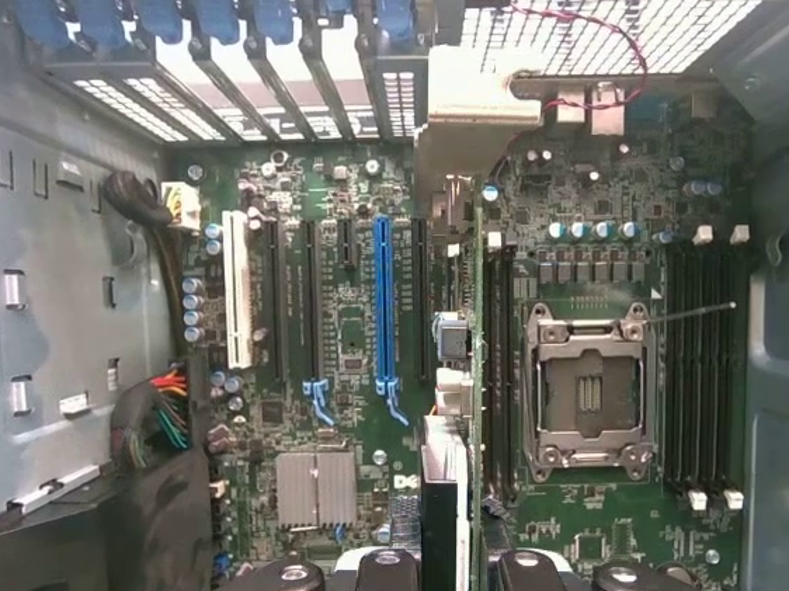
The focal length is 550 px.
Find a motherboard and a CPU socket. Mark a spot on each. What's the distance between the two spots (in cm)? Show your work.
Motherboard: pixel (358, 302), depth ≈ 31.5 cm
CPU socket: pixel (583, 365), depth ≈ 31.4 cm
Difference in the image plane ≈ 13.2 cm
Depth difference = 31.5 − 31.4 = 0.1 cm
Total distance = √(difference in the image plane² + depth difference²) = √(13.2² + 0.1²) = 13.2 cm
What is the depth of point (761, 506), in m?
0.306
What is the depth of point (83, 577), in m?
0.199
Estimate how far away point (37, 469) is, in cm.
20.4
